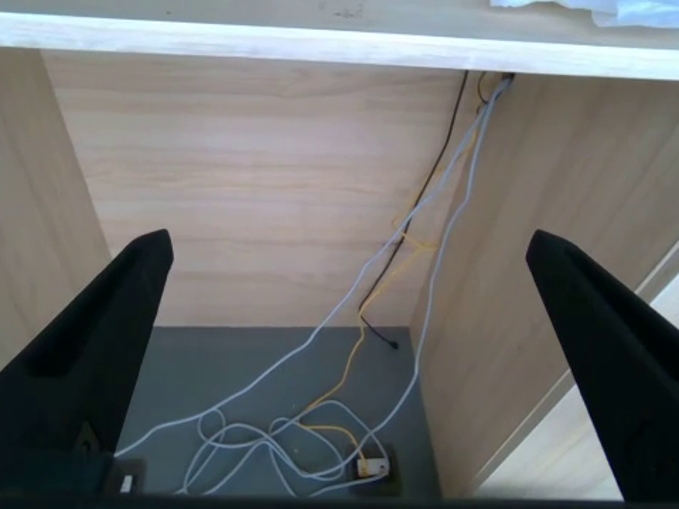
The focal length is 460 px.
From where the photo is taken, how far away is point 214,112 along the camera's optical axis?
32.35 inches

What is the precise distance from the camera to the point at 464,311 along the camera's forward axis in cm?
92.6

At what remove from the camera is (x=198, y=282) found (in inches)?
44.07

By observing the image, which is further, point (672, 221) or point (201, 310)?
point (201, 310)

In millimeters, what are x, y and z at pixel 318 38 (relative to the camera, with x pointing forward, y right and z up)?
(260, -11, 116)

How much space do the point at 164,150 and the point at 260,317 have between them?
520 millimetres

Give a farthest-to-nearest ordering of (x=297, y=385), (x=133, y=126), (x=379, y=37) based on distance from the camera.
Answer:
(x=297, y=385), (x=133, y=126), (x=379, y=37)

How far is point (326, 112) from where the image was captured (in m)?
0.837

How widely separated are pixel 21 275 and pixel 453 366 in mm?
787

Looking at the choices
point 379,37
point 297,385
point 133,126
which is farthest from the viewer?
point 297,385

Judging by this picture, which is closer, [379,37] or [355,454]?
[379,37]

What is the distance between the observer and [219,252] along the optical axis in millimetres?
1058

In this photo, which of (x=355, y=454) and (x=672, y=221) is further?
(x=355, y=454)

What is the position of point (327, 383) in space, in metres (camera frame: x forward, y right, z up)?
(1.169, -0.027, -0.321)

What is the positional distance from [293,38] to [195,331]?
3.537 feet

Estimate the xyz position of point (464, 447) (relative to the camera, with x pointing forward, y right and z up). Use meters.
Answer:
(0.923, 0.243, -0.374)

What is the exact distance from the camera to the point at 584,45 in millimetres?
276

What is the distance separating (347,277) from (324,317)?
15.9 cm

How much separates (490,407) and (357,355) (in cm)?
45.6

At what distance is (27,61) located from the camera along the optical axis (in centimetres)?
70.2

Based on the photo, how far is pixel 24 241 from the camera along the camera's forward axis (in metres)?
0.697

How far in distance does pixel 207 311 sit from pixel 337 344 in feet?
1.130

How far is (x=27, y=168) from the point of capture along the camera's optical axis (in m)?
0.706
